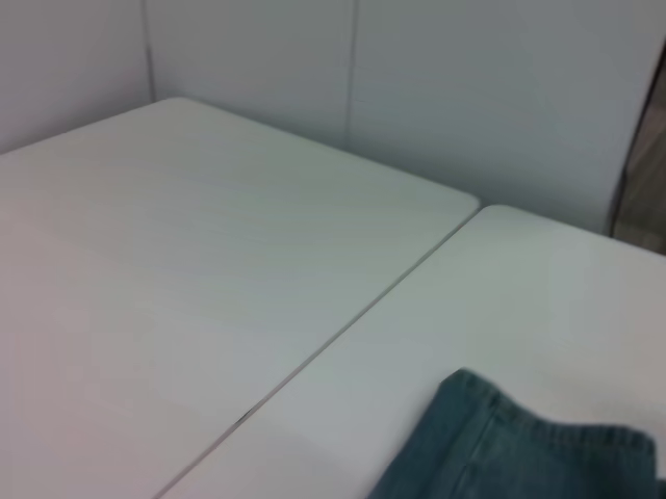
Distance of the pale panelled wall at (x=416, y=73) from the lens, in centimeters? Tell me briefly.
About 84.0 cm from the camera.
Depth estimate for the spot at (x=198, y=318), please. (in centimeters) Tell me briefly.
I'd estimate 61.9 cm.
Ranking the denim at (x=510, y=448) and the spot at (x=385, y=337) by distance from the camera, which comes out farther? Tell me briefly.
Looks like the spot at (x=385, y=337).
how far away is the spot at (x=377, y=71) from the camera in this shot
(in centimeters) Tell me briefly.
Looks like 87.1 cm.
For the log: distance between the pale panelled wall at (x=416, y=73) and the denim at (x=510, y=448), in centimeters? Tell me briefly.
Estimated: 52.0 cm.
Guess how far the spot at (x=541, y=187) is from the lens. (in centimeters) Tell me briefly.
It's about 82.1 cm away.
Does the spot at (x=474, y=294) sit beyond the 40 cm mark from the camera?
yes
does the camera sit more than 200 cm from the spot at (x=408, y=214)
no
